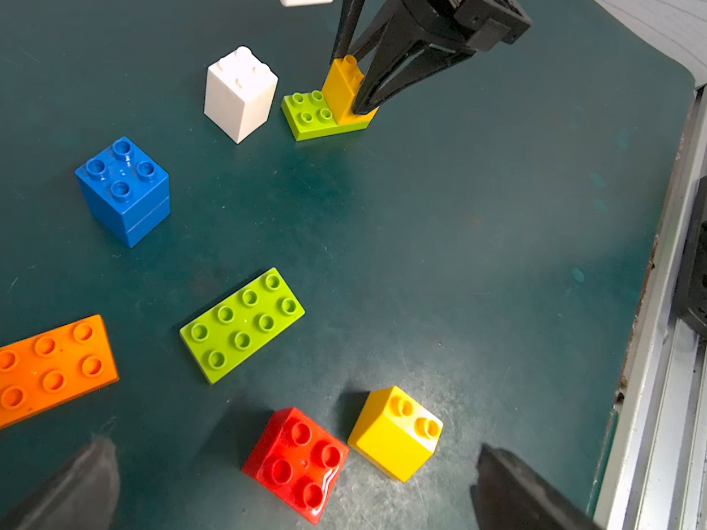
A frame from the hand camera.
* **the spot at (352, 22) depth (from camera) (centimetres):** 23
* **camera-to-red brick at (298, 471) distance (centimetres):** 16
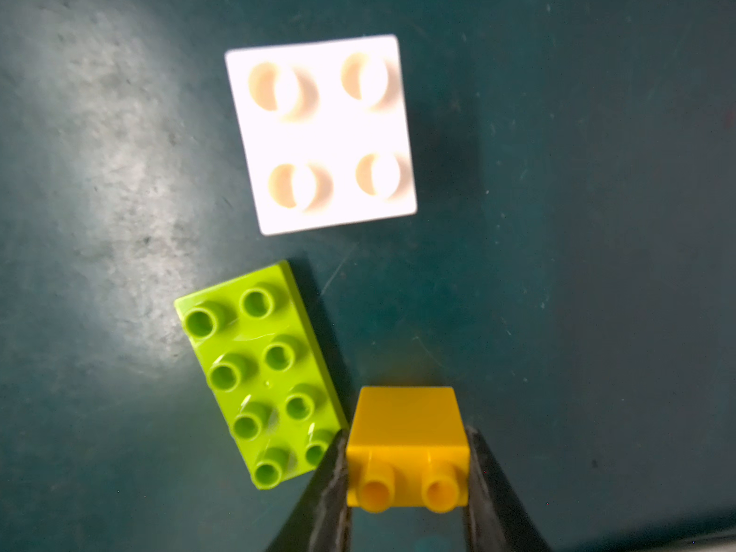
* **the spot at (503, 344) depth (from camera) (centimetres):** 12
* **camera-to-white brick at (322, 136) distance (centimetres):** 7
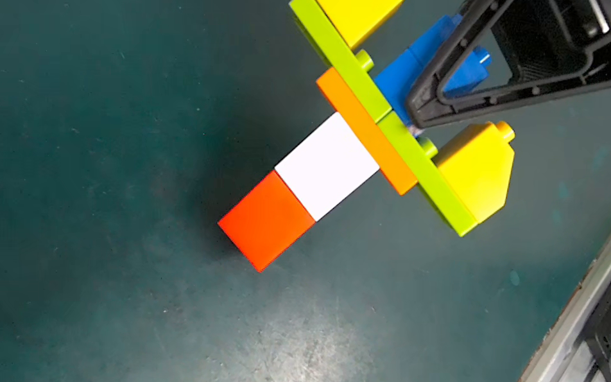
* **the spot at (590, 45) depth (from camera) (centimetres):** 18
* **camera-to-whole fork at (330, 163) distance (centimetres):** 21
